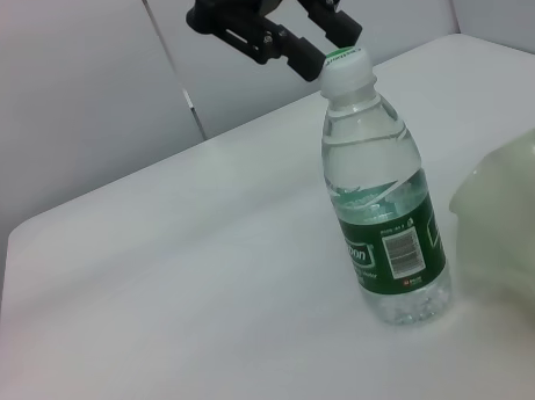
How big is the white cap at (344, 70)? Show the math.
True size ≈ 2.9 cm
Edge pixels: (321, 79), (371, 62)
Size in the image = √((371 - 321)² + (79 - 62)²) = 53 px
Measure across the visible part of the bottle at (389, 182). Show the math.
True size ≈ 5.7 cm
Edge pixels: (332, 200), (423, 172)
Size in the image = √((423 - 332)² + (200 - 172)²) = 95 px
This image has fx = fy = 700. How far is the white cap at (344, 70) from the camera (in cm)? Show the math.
Distance = focal length · true size / size in the image = 700 · 2.9 / 53 = 38.3 cm
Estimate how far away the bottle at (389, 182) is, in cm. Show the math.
Distance = focal length · true size / size in the image = 700 · 5.7 / 95 = 42.0 cm
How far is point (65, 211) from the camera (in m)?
0.80
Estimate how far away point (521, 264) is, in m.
0.45
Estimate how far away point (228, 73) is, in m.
0.86
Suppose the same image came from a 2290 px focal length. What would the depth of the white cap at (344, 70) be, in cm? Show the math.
Distance = focal length · true size / size in the image = 2290 · 2.9 / 53 = 125.3 cm
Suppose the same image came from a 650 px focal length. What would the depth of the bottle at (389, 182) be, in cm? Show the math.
Distance = focal length · true size / size in the image = 650 · 5.7 / 95 = 39.0 cm
